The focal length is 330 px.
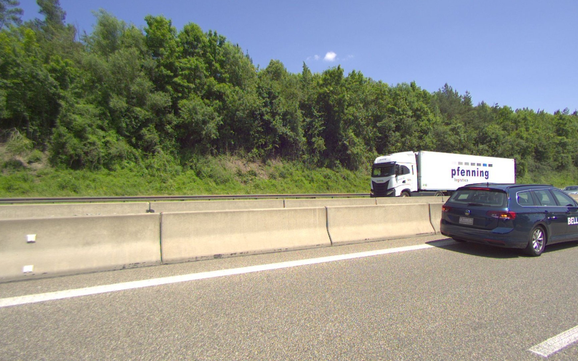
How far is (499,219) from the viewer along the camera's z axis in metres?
6.27

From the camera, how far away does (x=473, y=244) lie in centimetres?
722

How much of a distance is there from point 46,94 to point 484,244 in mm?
35123

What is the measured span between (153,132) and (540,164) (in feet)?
236

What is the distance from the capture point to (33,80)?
27055 mm

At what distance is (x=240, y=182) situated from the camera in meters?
33.1

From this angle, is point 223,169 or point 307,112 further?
point 307,112

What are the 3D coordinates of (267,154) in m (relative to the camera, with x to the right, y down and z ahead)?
(-2.65, -3.11, 40.77)

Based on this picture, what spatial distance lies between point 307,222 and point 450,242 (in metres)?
3.37

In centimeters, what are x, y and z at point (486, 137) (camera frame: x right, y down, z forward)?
(3829, -799, 6247)

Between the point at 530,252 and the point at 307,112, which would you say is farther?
the point at 307,112

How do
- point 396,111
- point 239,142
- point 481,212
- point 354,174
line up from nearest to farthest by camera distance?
point 481,212
point 239,142
point 354,174
point 396,111

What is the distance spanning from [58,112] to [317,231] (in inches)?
1206

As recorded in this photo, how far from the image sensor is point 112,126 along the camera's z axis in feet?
101

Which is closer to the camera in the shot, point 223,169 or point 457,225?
point 457,225

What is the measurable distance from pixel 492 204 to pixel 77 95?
34.8 metres

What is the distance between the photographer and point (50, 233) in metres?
4.94

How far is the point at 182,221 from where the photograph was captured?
19.4 feet

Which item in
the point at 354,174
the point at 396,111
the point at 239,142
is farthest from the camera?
the point at 396,111

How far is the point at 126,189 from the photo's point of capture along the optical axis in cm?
2604

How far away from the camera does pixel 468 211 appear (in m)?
6.52

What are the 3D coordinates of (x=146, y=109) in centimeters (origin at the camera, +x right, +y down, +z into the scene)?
(-1374, -656, 3177)

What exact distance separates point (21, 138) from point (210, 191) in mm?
14990
